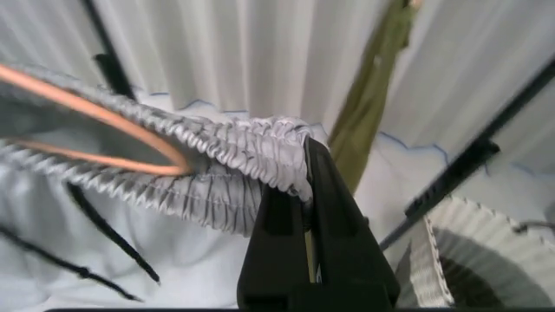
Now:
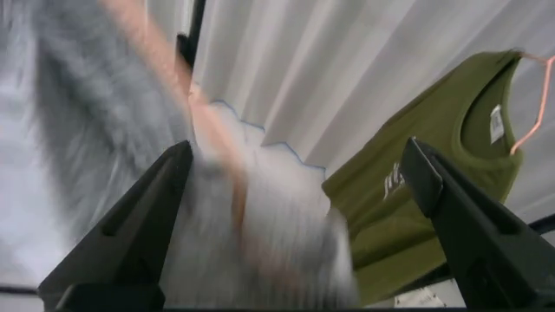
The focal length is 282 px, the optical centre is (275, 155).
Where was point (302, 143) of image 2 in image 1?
[288, 107]
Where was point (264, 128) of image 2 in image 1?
[247, 110]
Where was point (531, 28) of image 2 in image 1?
out of view
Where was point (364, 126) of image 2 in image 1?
[339, 65]
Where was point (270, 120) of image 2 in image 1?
[248, 98]
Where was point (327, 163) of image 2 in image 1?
[320, 116]
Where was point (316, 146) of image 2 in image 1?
[302, 105]
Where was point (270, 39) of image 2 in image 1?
[209, 19]
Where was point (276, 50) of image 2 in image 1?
[220, 28]
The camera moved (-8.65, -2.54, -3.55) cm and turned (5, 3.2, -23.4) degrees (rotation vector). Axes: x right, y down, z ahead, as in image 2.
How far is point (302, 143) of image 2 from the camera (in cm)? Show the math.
Match in image 1: (288, 107)
Lens distortion: small
With the camera's turn undone = (288, 107) rotated by (-5, -3.2, 23.4) degrees = (285, 137)
Parallax in x = 285 − 302 = -17 px
Pixels from centre = 285 − 275 = 10 px
Depth = (focal length × move right − pixels from centre × move ahead) / parallax = (282 × (-8.65) − 10 × (-3.55)) / (-17) = (-2439.3 − (-35.5)) / (-17) = -2403.8 / (-17) = 141.4 cm
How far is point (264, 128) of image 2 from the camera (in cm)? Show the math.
Match in image 1: (247, 110)
Lens distortion: small
With the camera's turn undone = (247, 110) rotated by (-5, -3.2, 23.4) degrees = (247, 124)
Parallax in x = 247 − 264 = -17 px
Pixels from centre = 247 − 275 = -28 px
Depth = (focal length × move right − pixels from centre × move ahead) / parallax = (282 × (-8.65) − (-28) × (-3.55)) / (-17) = (-2439.3 − 99.4) / (-17) = -2538.7 / (-17) = 149.3 cm
